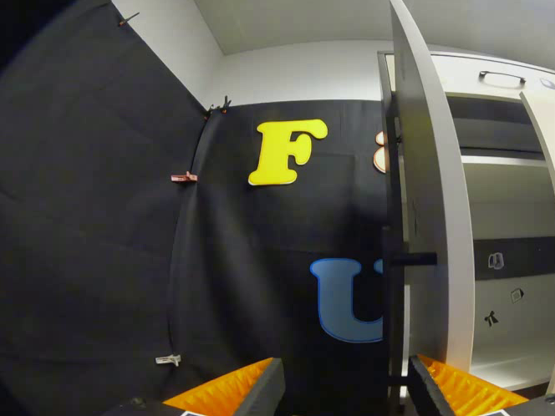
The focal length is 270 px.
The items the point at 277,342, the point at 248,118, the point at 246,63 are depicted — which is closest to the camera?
the point at 277,342

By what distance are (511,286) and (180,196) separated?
1.110m

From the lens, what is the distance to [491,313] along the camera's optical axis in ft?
1.462

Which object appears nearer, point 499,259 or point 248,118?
point 499,259

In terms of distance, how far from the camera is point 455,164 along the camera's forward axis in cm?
13.0

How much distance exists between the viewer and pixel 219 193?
1.008m

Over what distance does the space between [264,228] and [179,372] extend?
0.685 metres

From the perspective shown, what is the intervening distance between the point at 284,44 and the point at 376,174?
145.2cm

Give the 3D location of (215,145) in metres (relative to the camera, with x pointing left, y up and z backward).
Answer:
(0.274, 0.299, -1.097)

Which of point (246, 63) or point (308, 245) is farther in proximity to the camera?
point (246, 63)

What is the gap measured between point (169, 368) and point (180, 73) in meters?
1.672

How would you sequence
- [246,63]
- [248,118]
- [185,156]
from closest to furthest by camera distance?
[185,156] < [248,118] < [246,63]

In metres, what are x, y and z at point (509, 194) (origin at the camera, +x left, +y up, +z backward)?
(-0.528, 0.054, -0.448)

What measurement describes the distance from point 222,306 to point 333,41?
75.39 inches

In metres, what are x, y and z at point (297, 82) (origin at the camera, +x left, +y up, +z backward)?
(-0.062, 0.765, -1.293)

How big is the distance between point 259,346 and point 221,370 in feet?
0.618

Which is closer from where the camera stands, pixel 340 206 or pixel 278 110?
pixel 340 206

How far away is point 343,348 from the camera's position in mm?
762

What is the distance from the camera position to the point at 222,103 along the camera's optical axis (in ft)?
3.970

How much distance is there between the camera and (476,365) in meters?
0.337

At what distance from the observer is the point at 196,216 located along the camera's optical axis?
975 mm

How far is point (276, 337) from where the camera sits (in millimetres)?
822

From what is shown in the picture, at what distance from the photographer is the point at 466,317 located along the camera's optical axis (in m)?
0.102
